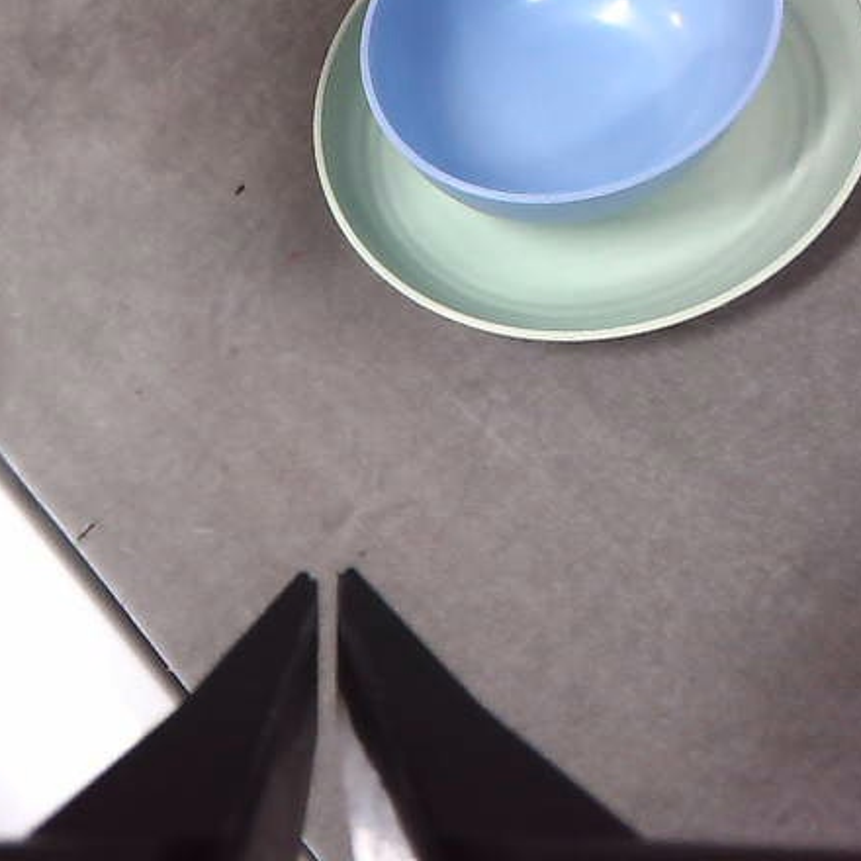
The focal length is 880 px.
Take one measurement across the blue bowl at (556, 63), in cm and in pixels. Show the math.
True size ≈ 13.0 cm
Edges: (362, 71), (766, 71)
Size in pixels = 766 - 362 = 404 px
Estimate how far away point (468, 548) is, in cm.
31.0
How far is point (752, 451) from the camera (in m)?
0.293
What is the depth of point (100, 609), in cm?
33.9
